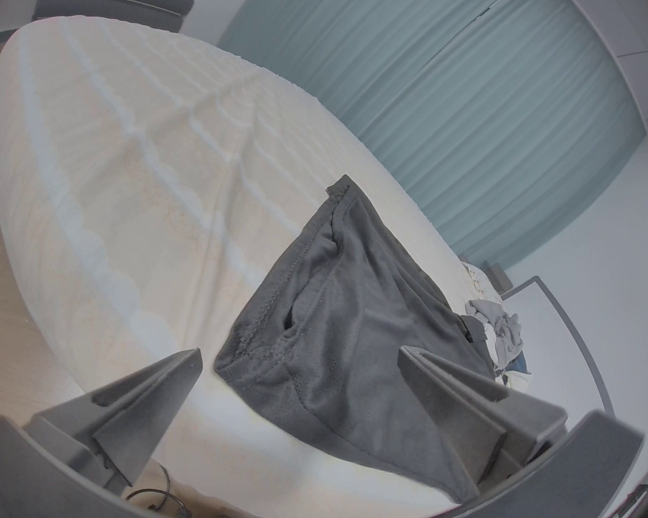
Prompt: What's the depth of the point at (410, 335) in this frame? Round it. Use a full sentence.
Response: The point at (410, 335) has a depth from the camera of 25 centimeters.

Prompt: What's the depth of the point at (387, 190) in this frame? Round it. Use a full sentence.
Response: The point at (387, 190) has a depth from the camera of 73 centimeters.

Prompt: What's the depth of the point at (175, 89) in this frame? Round it. Use a full sentence.
Response: The point at (175, 89) has a depth from the camera of 18 centimeters.

Prompt: What's the depth of the point at (306, 54) in this frame? Round it. Use a full sentence.
Response: The point at (306, 54) has a depth from the camera of 127 centimeters.

Prompt: What's the depth of the point at (417, 223) in this frame? Round it. Use a full sentence.
Response: The point at (417, 223) has a depth from the camera of 81 centimeters.

